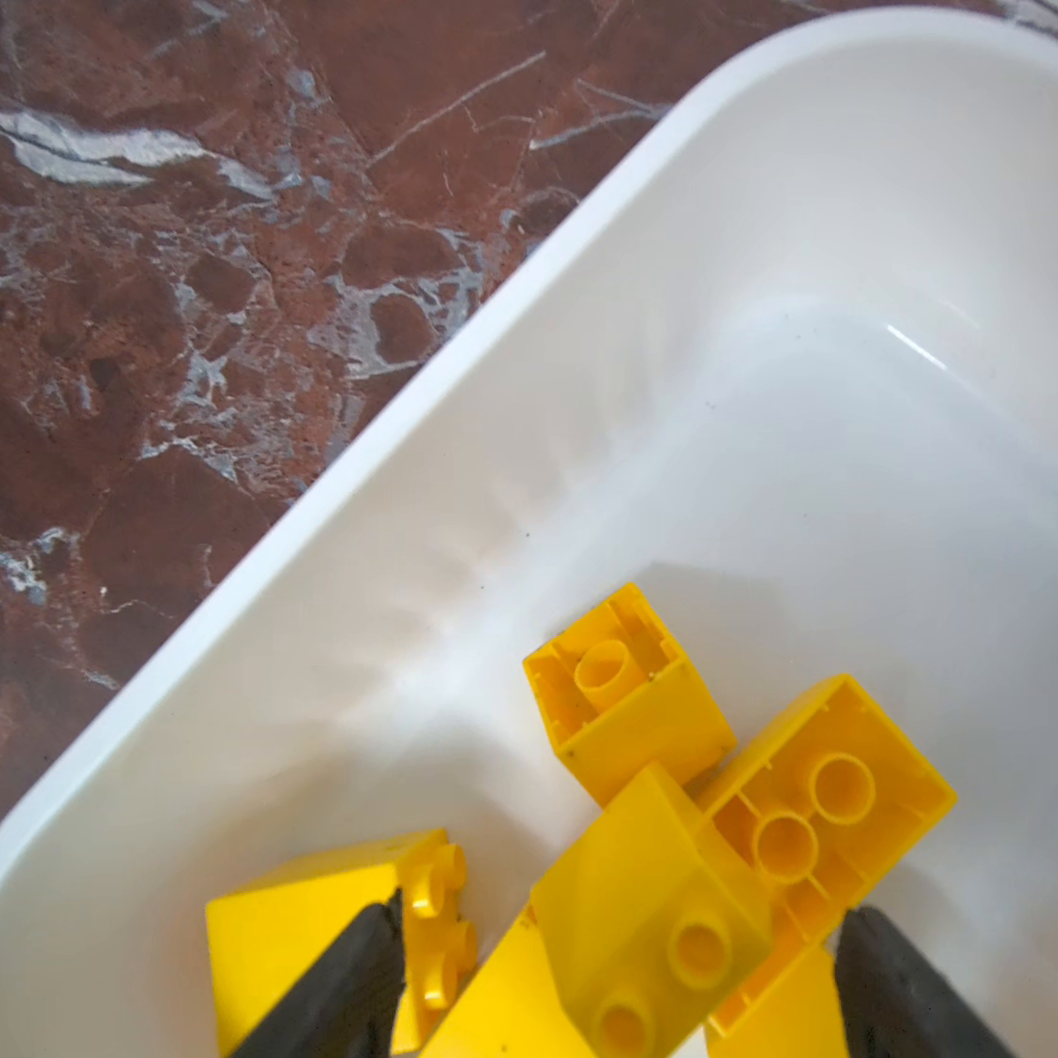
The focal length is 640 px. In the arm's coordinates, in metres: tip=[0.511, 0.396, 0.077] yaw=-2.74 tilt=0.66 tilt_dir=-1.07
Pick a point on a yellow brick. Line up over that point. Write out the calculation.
Yellow brick: pixel (650, 902)
Where the gripper would land: (605, 926)
Offset right in the image ≈ 0.007 m
Offset up in the image ≈ 0.004 m
Image right, in the arm's axes = (cos(yaw), sin(yaw)) = (cos(-2.74), sin(-2.74)) = (-0.920, -0.391)
Image up, in the arm's axes = (-sin(yaw), cos(yaw)) = (0.391, -0.920)
Move = offset right * image right + offset up * image up = 0.007 * (-0.920, -0.391) + 0.004 * (0.391, -0.920) = (-0.005, -0.006) m
Target = tip + move = (0.511, 0.396) + (-0.005, -0.006) = (0.506, 0.390) m
Distance to move = sqrt((-0.005)^2 + (-0.006)^2) = 0.008 m
Lined up already (within 0.02 m)? 0.008 < 0.02, so yes
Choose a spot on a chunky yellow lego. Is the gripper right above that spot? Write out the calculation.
Chunky yellow lego: pixel (626, 701)
Where the gripper would land: (605, 926)
Offset right in the image ≈ 0.002 m
Offset up in the image ≈ 0.032 m
Image right, in the arm's axes = (cos(yaw), sin(yaw)) = (cos(-2.74), sin(-2.74)) = (-0.920, -0.391)
Image up, in the arm's axes = (-sin(yaw), cos(yaw)) = (0.391, -0.920)
Move = offset right * image right + offset up * image up = 0.002 * (-0.920, -0.391) + 0.032 * (0.391, -0.920) = (0.011, -0.030) m
Target = tip + move = (0.511, 0.396) + (0.011, -0.030) = (0.522, 0.366) m
Distance to move = sqrt(0.011^2 + (-0.030)^2) = 0.032 m
Lined up (within 0.02 m)? 0.032 >= 0.02, so no
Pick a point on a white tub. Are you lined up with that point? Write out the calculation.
White tub: pixel (990, 418)
Where the gripper would land: (605, 926)
Offset right in the image ≈ 0.090 m
Offset up in the image ≈ 0.094 m
Image right, in the arm's axes = (cos(yaw), sin(yaw)) = (cos(-2.74), sin(-2.74)) = (-0.920, -0.391)
Image up, in the arm's axes = (-sin(yaw), cos(yaw)) = (0.391, -0.920)
Move = offset right * image right + offset up * image up = 0.090 * (-0.920, -0.391) + 0.094 * (0.391, -0.920) = (-0.046, -0.122) m
Target = tip + move = (0.511, 0.396) + (-0.046, -0.122) = (0.465, 0.274) m
Distance to move = sqrt((-0.046)^2 + (-0.122)^2) = 0.130 m
Lined up (within 0.02 m)? 0.130 >= 0.02, so no
